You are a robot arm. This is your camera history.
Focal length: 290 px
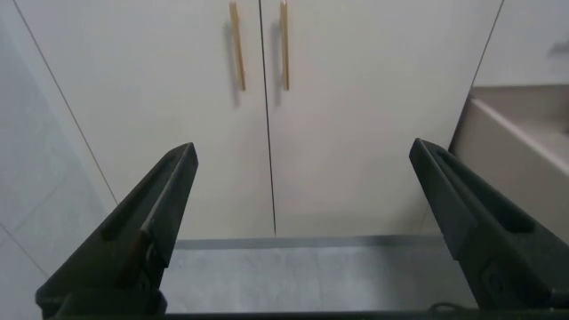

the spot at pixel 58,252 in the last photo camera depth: 24 inches
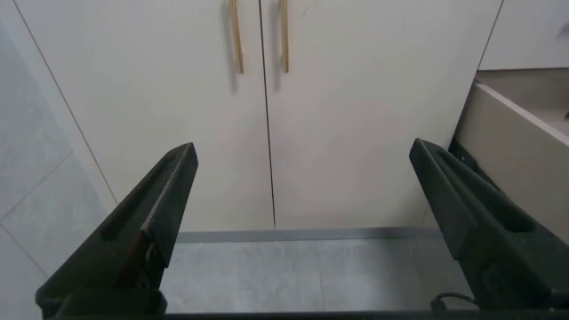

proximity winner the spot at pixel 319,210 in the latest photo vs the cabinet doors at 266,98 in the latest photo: The cabinet doors at 266,98 in the latest photo
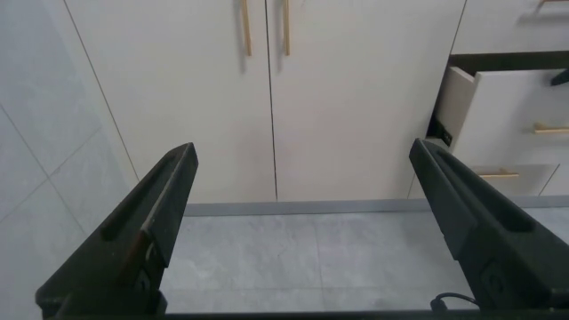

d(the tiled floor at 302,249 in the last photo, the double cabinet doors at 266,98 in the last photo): 19 inches
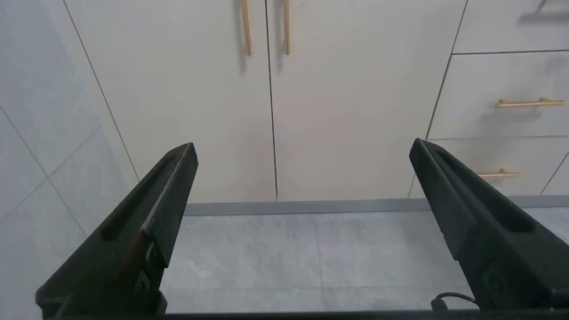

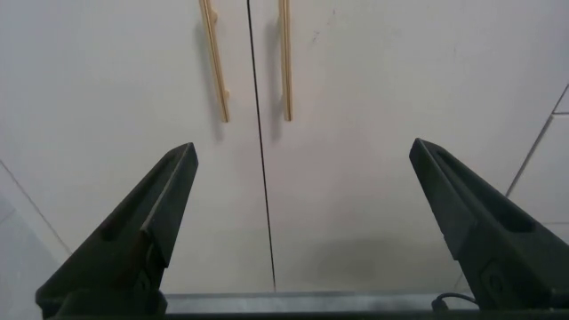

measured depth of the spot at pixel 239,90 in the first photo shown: 22 inches
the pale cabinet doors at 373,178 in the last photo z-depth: 18 inches
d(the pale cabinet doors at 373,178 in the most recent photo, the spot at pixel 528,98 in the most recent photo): 9 inches
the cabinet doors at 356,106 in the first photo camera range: 23 inches
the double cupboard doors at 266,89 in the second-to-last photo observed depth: 27 inches
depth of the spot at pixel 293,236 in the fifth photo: 21 inches
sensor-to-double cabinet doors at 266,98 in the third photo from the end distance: 28 inches
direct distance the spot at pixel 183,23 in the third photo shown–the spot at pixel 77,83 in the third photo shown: 11 inches
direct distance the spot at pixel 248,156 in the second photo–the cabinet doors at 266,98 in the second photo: 6 inches
